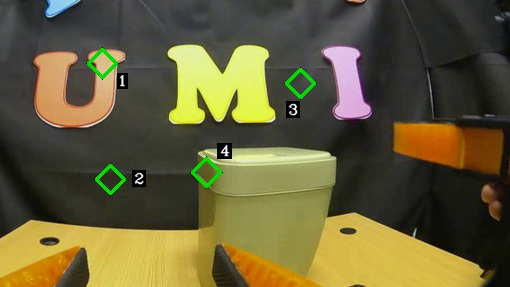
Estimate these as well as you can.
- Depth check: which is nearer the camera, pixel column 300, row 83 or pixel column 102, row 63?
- Pixel column 102, row 63.
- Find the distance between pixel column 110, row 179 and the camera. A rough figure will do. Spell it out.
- Six hundred eighty millimetres.
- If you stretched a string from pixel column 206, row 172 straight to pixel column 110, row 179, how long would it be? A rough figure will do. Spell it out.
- Four hundred fifty-four millimetres.
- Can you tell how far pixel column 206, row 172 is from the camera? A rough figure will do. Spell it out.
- Three hundred ninety-two millimetres.
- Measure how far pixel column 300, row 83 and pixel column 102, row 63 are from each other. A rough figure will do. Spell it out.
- Six hundred fifty-nine millimetres.
